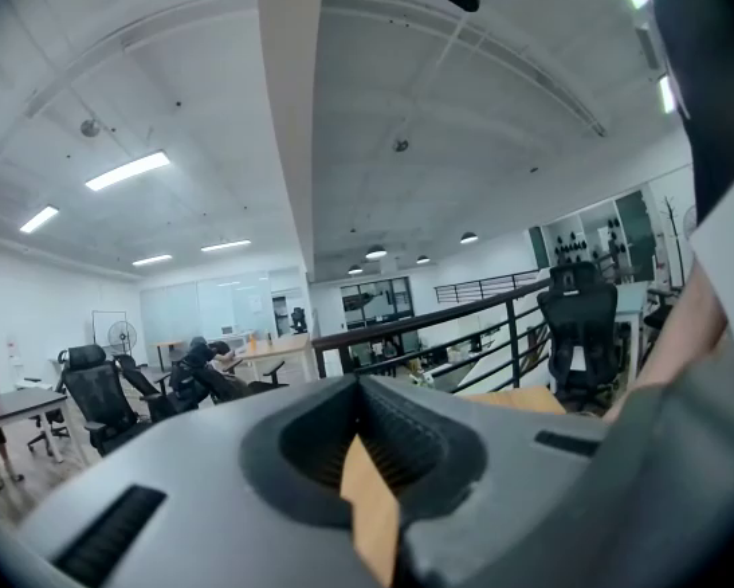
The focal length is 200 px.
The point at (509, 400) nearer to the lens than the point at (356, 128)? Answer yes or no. Yes
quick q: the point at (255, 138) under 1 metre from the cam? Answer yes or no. No
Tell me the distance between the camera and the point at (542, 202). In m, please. 4.37 metres
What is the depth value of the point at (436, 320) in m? 1.31 metres
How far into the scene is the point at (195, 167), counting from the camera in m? 2.22 metres
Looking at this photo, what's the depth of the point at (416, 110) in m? 2.13 metres
